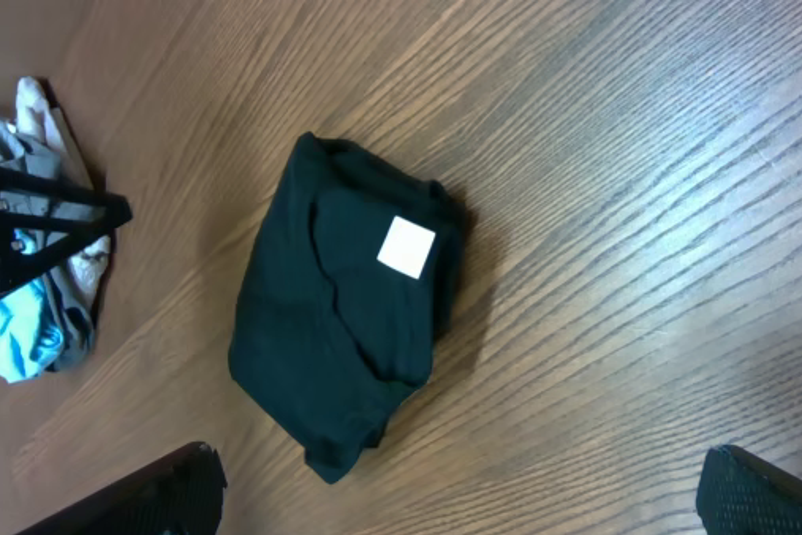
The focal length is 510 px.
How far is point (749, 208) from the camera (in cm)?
24.9
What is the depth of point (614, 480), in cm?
29.2
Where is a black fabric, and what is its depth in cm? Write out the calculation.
Position in the image: (340, 318)
Edges: (296, 438), (391, 168)
Apparent size = sqrt((391 - 296)^2 + (438 - 168)^2) = 286 px
Actual size: about 21.9 cm
Distance = focal length * actual size / apparent size = 510 * 21.9 / 286 = 39.1 cm
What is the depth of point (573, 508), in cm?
30.7
